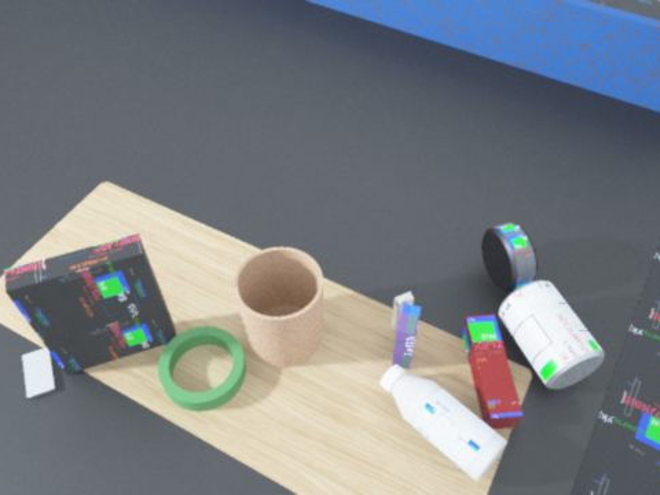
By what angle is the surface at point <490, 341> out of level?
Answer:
roughly 0°
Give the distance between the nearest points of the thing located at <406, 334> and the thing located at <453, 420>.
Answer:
roughly 1.3 cm
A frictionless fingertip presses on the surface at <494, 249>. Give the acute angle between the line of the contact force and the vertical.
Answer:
roughly 90°
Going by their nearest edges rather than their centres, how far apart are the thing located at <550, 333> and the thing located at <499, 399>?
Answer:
roughly 0.8 cm
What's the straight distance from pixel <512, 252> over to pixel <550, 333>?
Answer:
roughly 11.1 cm
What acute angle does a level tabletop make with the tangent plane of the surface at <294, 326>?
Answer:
roughly 89°
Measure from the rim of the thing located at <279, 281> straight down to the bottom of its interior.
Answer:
roughly 11.1 cm
